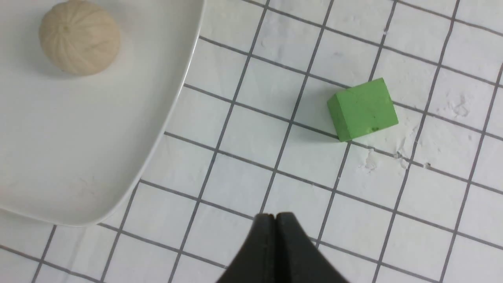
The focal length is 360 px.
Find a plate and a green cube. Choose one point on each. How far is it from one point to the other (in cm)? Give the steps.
Plate: pixel (83, 123), depth ~ 27.0 cm
Green cube: pixel (360, 105), depth ~ 24.8 cm
Offset in the image plane ~ 20.4 cm
Depth offset = 27.0 - 24.8 = 2.2 cm
Distance = sqrt(offset in the image plane**2 + depth offset**2) = sqrt(20.4**2 + 2.2**2) = 20.5 cm
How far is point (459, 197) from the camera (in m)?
0.278
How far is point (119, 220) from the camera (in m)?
0.276
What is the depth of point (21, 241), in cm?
27.3
